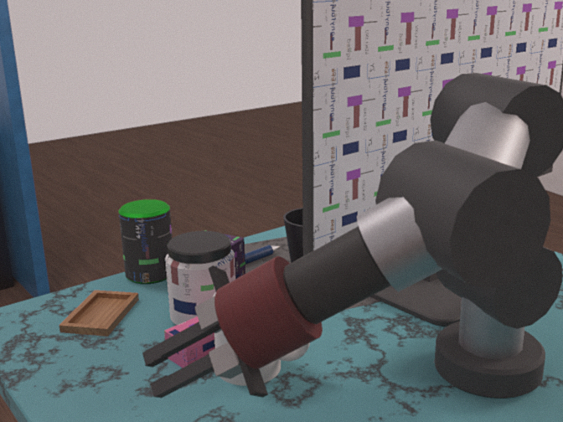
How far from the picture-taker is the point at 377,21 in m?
0.75

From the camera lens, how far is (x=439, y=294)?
0.92 m

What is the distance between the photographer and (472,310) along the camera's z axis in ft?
2.35

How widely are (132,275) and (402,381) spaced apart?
44.0cm

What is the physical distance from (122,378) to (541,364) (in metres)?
0.46

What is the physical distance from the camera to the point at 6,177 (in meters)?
2.59

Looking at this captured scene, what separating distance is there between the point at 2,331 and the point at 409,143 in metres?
0.57

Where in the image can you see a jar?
(193,270)

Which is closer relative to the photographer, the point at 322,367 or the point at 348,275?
the point at 348,275

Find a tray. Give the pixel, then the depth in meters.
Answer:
(99, 313), 0.903 meters

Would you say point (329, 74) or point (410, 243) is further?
point (329, 74)

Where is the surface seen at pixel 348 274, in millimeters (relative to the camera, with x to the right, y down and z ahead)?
(51, 48, 513)

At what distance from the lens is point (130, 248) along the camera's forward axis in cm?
97.6

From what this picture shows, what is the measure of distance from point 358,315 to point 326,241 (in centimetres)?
16.0

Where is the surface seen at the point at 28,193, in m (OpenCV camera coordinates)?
(-0.928, -0.063, 2.471)

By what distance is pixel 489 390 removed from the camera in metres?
0.70

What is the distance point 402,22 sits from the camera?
2.542ft

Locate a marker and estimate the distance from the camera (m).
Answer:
(260, 254), 1.064 m

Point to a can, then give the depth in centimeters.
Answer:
(145,239), 96.7 centimeters

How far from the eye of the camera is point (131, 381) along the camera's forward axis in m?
0.75

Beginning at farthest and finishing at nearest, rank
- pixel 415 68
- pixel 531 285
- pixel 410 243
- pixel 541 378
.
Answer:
pixel 415 68
pixel 541 378
pixel 531 285
pixel 410 243
